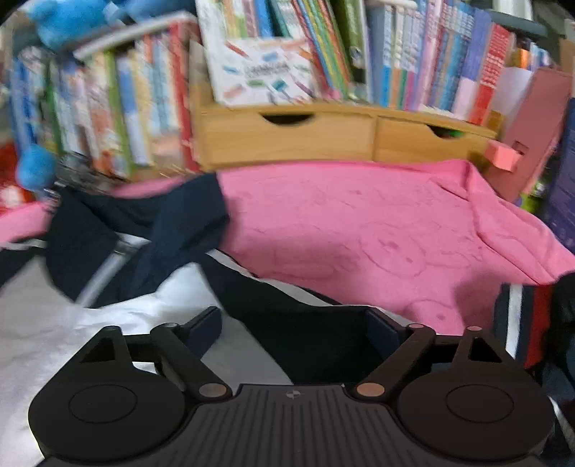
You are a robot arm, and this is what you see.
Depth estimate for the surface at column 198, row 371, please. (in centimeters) 6.4
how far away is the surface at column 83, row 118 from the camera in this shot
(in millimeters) 302
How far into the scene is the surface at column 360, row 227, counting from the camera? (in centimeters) 24.0
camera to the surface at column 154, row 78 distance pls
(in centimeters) 30.0
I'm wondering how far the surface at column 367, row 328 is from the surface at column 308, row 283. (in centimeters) 7.2
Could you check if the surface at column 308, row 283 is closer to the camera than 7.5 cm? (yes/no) no
